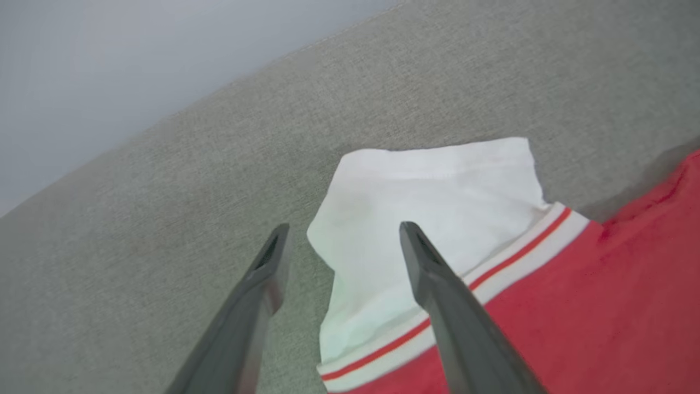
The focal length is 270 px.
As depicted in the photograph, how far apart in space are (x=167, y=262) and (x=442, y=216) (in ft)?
0.628

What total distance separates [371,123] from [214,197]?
125 mm

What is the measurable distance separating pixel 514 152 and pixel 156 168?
26.2cm

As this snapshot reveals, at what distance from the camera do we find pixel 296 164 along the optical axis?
0.629 ft

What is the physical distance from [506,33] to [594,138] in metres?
0.103

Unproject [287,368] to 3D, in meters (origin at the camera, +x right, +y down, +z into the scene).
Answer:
(-0.038, 0.113, 0.165)

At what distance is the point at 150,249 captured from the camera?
188 millimetres

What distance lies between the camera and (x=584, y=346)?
146 millimetres

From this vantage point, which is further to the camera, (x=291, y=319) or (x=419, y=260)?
(x=291, y=319)

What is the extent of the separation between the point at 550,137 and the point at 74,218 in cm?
36.1

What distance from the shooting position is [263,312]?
2.86 inches

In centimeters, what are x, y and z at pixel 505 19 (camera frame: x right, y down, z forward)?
(12.8, -13.7, 21.1)

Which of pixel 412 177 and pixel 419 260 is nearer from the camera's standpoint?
pixel 419 260

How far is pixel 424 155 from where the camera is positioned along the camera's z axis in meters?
0.186

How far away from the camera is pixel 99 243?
193mm

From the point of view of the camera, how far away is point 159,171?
20.1 centimetres

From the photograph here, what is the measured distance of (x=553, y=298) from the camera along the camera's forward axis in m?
0.156

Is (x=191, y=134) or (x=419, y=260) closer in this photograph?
(x=419, y=260)

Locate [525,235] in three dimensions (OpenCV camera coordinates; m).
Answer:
(0.111, 0.029, 0.164)

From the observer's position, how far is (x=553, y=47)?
0.202 m

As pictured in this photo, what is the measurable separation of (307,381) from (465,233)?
5.31 inches
